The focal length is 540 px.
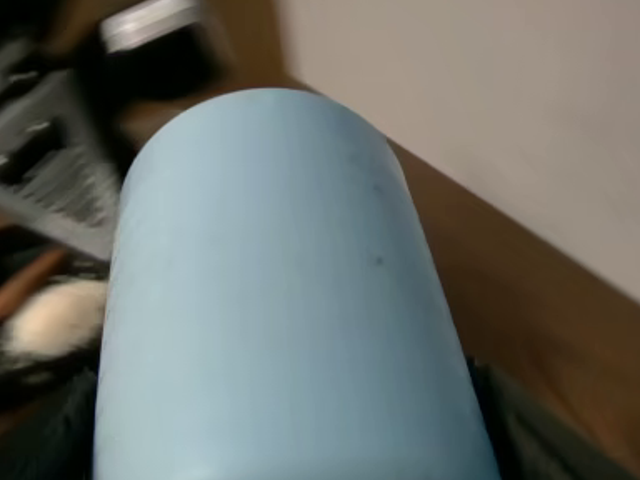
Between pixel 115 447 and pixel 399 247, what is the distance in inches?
2.17

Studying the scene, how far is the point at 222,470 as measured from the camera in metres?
0.065

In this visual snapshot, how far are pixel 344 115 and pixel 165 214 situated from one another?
0.042 meters

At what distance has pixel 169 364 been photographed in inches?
2.96

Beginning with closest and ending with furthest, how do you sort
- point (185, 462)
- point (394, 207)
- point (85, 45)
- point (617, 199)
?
point (185, 462)
point (394, 207)
point (85, 45)
point (617, 199)

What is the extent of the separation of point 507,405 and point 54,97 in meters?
0.197

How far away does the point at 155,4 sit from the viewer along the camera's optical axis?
0.781ft

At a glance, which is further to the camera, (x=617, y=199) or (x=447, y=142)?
(x=447, y=142)

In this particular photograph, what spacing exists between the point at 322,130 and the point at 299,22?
2.956 ft

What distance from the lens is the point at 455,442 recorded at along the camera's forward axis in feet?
0.244

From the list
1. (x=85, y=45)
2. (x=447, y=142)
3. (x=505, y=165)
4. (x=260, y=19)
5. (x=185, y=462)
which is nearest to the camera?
(x=185, y=462)

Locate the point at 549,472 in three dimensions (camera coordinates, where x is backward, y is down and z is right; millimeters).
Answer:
(-69, 28, 28)

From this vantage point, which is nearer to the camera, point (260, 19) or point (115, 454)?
point (115, 454)

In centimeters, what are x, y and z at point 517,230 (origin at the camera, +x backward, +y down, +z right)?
(-59.4, -1.0, 20.9)

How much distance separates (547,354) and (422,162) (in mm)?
334

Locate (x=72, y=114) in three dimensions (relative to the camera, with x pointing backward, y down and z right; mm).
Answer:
(-205, -50, -98)

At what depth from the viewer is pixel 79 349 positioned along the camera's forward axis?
53.4cm

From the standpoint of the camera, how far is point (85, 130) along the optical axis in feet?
0.684

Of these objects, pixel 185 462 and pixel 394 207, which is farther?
pixel 394 207

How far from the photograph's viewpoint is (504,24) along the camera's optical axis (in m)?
0.512

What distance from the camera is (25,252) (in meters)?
0.686

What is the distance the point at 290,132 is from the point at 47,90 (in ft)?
0.490

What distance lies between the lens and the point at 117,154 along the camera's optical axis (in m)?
0.243
